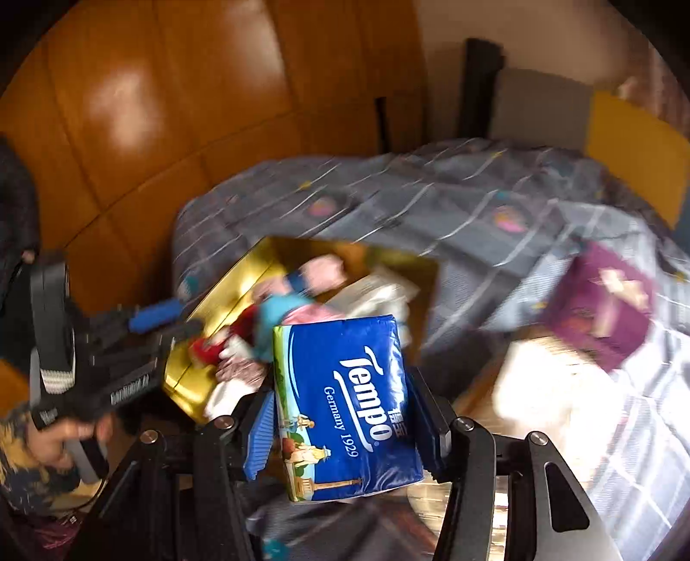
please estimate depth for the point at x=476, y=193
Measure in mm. 420
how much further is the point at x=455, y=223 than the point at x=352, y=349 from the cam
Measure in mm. 317
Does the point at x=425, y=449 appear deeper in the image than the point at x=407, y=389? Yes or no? No
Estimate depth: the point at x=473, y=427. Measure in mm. 71
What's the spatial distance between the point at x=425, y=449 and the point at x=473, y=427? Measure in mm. 18
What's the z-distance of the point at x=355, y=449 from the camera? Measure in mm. 87
